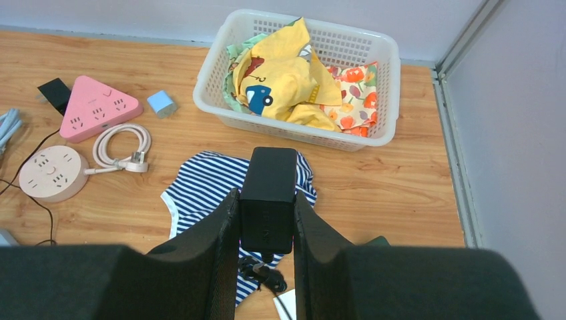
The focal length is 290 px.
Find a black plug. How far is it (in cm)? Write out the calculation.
Pixel: (55, 93)
Edge pixels: (49, 102), (65, 86)
Size in the image = √((65 − 49)² + (102 − 86)²) = 23 px
Physical size ≈ 4.5 cm
Distance from the camera = focal length × physical size / size in the image = 290 × 4.5 / 23 = 56.7 cm
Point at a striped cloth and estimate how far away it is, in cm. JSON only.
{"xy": [211, 175], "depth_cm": 51.3}
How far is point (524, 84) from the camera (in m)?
0.467
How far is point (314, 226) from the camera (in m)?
0.095
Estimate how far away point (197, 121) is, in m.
0.592
